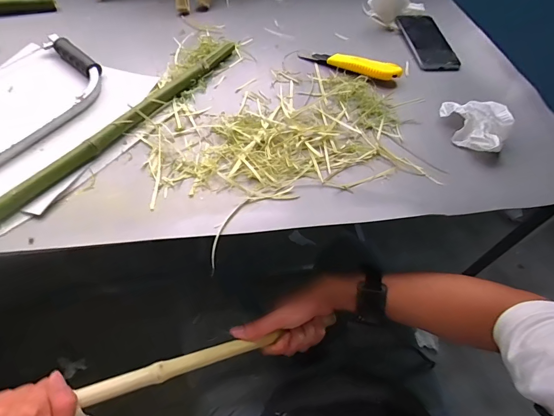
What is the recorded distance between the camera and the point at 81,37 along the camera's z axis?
667 millimetres

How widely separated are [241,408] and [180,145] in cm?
38.4

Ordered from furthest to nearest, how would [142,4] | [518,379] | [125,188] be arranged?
1. [142,4]
2. [125,188]
3. [518,379]

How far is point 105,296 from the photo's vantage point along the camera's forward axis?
43.94 inches

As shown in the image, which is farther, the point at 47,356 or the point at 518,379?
the point at 47,356

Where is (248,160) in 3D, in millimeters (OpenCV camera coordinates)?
(-38, -63, 470)

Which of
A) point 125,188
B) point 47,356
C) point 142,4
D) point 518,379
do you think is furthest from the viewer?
point 47,356

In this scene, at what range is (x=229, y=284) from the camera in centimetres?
94.6

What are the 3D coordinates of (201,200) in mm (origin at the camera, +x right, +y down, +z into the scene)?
(-91, -9, 427)

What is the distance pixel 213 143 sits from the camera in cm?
49.0

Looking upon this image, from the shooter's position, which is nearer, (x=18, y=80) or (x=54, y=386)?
(x=54, y=386)

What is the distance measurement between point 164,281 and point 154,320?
0.120 m

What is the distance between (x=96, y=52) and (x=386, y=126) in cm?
54.5

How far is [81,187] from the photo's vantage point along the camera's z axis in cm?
43.2

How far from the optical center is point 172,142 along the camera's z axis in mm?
484

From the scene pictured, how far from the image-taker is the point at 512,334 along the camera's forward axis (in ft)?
1.200

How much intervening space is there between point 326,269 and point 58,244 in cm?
69.0

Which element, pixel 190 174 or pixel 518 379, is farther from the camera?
pixel 190 174

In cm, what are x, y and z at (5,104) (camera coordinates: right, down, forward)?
(-37.9, -14.5, 50.0)

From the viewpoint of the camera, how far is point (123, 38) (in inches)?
26.89

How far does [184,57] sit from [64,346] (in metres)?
0.959

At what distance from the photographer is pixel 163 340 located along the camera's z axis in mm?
1071

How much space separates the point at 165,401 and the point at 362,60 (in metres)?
1.019
